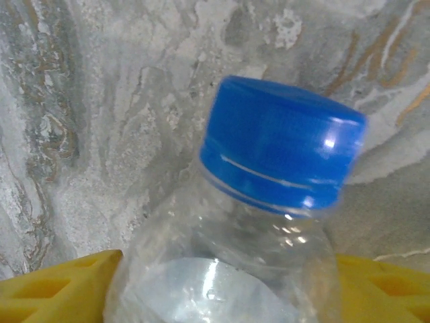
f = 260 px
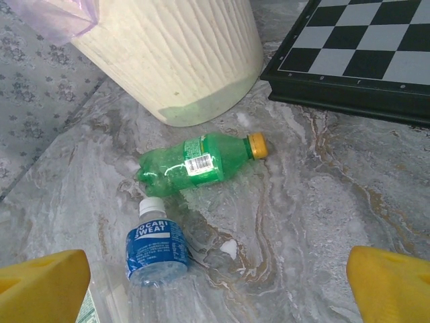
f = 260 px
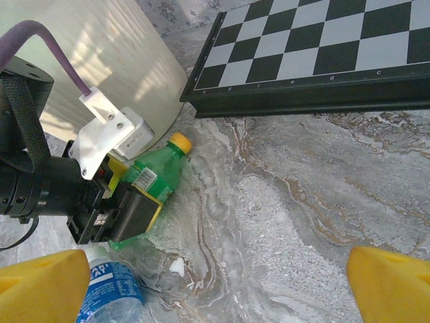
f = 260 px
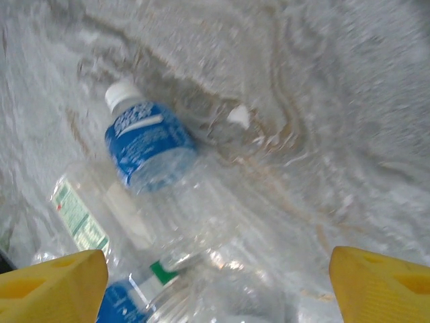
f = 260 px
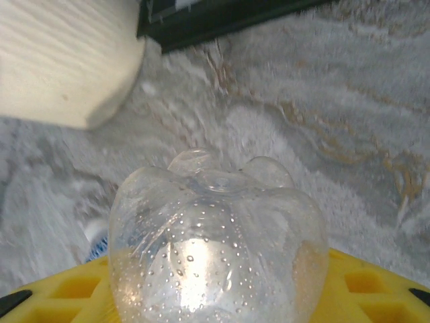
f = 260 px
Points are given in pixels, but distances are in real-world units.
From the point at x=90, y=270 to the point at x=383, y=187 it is 18.4 centimetres.
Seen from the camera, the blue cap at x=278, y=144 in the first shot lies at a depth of 5.9 centimetres.
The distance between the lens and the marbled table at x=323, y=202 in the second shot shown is 26.7 centimetres.
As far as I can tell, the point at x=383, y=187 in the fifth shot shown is 17.9 centimetres from the camera.
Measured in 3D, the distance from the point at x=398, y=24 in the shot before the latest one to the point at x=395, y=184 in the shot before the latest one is 10.8 centimetres.
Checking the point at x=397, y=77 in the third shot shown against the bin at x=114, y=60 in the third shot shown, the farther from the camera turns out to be the bin at x=114, y=60 in the third shot shown.
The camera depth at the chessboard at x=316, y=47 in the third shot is 28.4 centimetres.
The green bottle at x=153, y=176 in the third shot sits 30.7 centimetres from the camera.
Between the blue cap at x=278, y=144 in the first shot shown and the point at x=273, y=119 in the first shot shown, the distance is 0.6 centimetres.
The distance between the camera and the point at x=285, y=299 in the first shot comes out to 6.4 centimetres.
